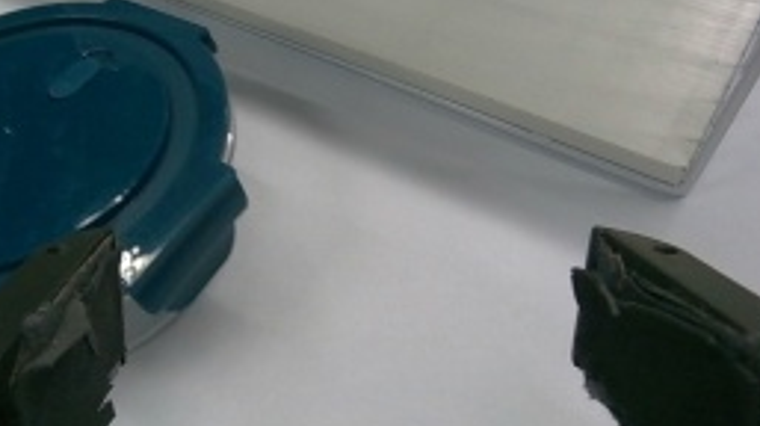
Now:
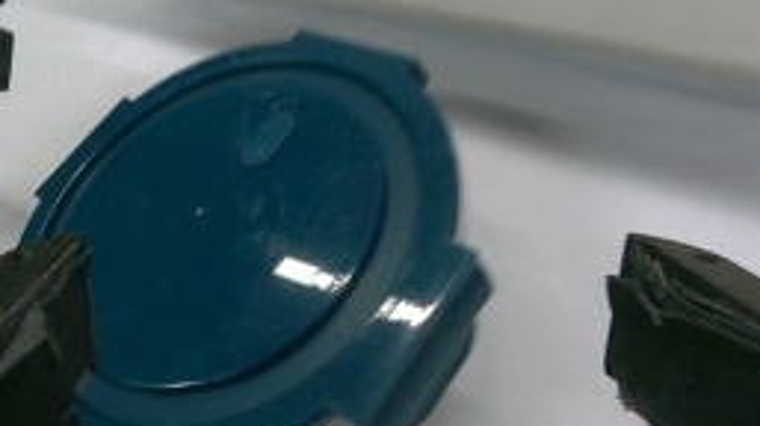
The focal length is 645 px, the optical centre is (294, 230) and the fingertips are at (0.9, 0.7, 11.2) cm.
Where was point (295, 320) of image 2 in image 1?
[78, 214]
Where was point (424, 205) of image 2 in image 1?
[199, 137]
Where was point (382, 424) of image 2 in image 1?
[149, 298]
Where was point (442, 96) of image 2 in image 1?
[234, 73]
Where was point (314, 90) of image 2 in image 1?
[120, 44]
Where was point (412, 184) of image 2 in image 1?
[192, 123]
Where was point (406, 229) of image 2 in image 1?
[183, 154]
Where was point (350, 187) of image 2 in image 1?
[140, 121]
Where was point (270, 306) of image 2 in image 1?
[61, 202]
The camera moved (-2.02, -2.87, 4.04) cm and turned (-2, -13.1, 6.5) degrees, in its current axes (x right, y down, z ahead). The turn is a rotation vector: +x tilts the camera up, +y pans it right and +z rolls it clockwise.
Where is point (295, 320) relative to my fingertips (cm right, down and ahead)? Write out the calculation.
Same point in image 1: (78, 214)
Lens distortion: small
With the camera's turn undone = (78, 214) rotated by (2, 13.1, -6.5) degrees = (231, 208)
Shift in y = 208 − 320 = -112 px
Pixels from centre = 208 − 230 = -22 px
Depth = (focal length × move down − pixels from centre × move ahead) / shift = (645 × (-2.87) − (-22) × 4.04) / (-112) = (-1851.15 − (-88.88)) / (-112) = -1762.27 / (-112) = 15.7 cm
Right of the camera = (x − centre x) × depth / focal length = (295 − 294) × 15.7 / 645 = 0.0 cm
Down from the camera = (y − centre y) × depth / focal length = (320 − 230) × 15.7 / 645 = 2.2 cm
Offset = (right, down, depth) − fingertips = (0.0, 2.2, 15.7) − (0.9, 0.7, 11.2) = (-0.9, 1.5, 4.5) cm
If I closed now, would that point be between the fingertips? no
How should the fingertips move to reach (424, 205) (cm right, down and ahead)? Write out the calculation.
Same point in image 1: (199, 137)
Lens distortion: small
With the camera's turn undone = (199, 137) rotated by (2, 13.1, -6.5) degrees = (336, 118)
Shift in x = 336 − 424 = -88 px
Pixels from centre = 336 − 294 = 42 px
Depth = (focal length × move right − pixels from centre × move ahead) / shift = (645 × (-2.02) − 42 × 4.04) / (-88) = (-1302.9 − 169.68) / (-88) = -1472.58 / (-88) = 16.7 cm
Right of the camera = (x − centre x) × depth / focal length = (424 − 294) × 16.7 / 645 = 3.4 cm
Down from the camera = (y − centre y) × depth / focal length = (205 − 230) × 16.7 / 645 = -0.6 cm
Offset = (right, down, depth) − fingertips = (3.4, -0.6, 16.7) − (0.9, 0.7, 11.2) = (2.5, -1.3, 5.5) cm
If I closed now, would that point be between the fingertips? no
